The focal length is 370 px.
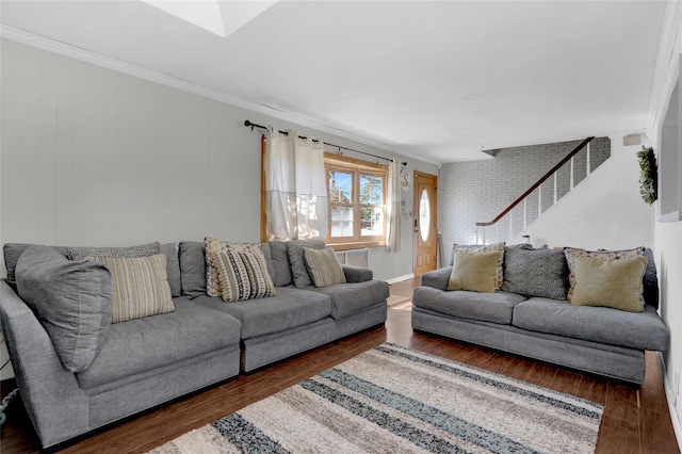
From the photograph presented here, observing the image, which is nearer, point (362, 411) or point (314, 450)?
point (314, 450)

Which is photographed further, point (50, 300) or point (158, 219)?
point (158, 219)

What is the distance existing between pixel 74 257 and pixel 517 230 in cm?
726

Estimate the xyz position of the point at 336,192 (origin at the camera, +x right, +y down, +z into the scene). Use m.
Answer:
(-0.07, -0.52, 5.52)

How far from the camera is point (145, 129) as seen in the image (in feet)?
10.5

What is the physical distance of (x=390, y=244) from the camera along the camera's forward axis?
20.3 feet

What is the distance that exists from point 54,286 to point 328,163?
392 cm

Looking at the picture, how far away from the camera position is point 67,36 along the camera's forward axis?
261cm

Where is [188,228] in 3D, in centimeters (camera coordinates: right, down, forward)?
(-146, 2, 351)

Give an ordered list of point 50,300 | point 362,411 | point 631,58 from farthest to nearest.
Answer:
point 631,58
point 362,411
point 50,300

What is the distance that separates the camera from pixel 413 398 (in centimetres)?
234

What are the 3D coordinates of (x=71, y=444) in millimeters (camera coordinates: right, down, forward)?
(-1339, 1084, 1826)

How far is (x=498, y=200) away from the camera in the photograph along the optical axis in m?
7.49

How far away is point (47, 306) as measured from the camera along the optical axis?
5.82 feet

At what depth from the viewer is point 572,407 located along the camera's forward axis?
2.25 m

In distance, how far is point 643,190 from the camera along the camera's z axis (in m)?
3.61

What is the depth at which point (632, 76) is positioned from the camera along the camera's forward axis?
322 centimetres

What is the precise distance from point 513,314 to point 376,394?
1427 mm

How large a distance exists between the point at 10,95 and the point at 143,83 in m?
0.94

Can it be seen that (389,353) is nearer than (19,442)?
No

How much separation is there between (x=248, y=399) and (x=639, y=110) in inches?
198

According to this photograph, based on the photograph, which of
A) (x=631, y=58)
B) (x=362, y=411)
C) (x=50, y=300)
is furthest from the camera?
(x=631, y=58)

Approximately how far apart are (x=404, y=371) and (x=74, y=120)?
3.15 m
